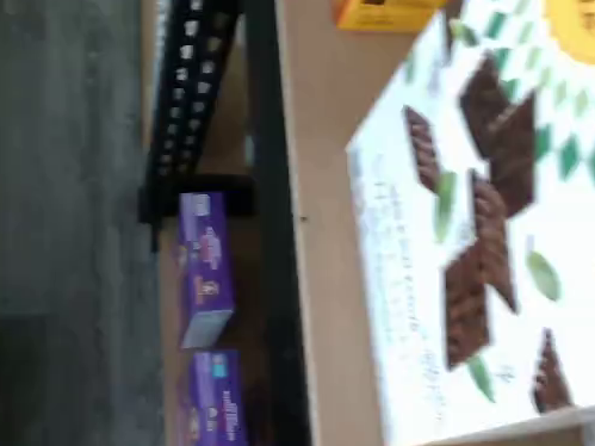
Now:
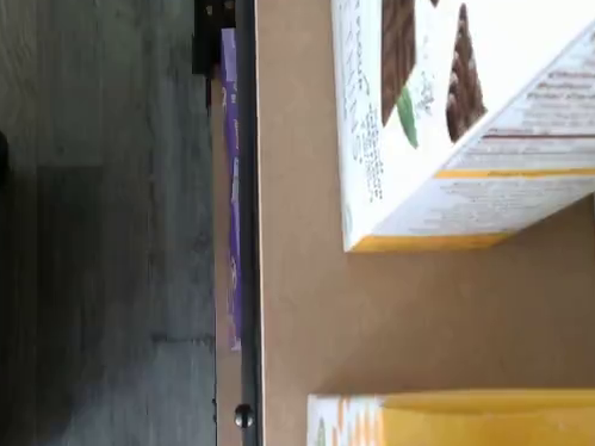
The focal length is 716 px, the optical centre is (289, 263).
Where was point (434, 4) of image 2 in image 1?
[514, 312]
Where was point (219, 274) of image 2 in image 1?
[169, 421]
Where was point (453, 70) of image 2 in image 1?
[540, 367]
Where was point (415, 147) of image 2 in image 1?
[492, 402]
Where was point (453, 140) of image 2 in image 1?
[540, 413]
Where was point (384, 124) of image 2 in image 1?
[449, 371]
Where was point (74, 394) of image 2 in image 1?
out of view
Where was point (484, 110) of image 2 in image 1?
[575, 405]
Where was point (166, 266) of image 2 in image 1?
[112, 413]
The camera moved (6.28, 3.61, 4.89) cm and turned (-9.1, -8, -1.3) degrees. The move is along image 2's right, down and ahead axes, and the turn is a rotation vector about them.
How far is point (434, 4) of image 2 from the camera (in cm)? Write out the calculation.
Same point in image 1: (514, 312)
Lens distortion: small
Corrected for the turn = (514, 312) rotated by (9.1, 8, 1.3) degrees = (630, 204)
Shift in y = 204 - 4 = 200 px
Pixels from centre = 204 - 263 = -59 px
Depth = (focal length * move down - pixels from centre * move ahead) / shift = (716 * 3.61 - (-59) * 4.89) / 200 = (2584.76 - (-288.51)) / 200 = 2873.27 / 200 = 14.4 cm
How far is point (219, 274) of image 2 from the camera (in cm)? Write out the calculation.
Same point in image 1: (169, 421)
Lens distortion: small
Corrected for the turn = (169, 421) rotated by (9.1, 8, 1.3) degrees = (270, 302)
Shift in x = 270 - 219 = 51 px
Pixels from centre = 270 - 289 = -19 px
Depth = (focal length * move right - pixels from centre * move ahead) / shift = (716 * 6.28 - (-19) * 4.89) / 51 = (4496.48 - (-92.91)) / 51 = 4589.39 / 51 = 90.0 cm
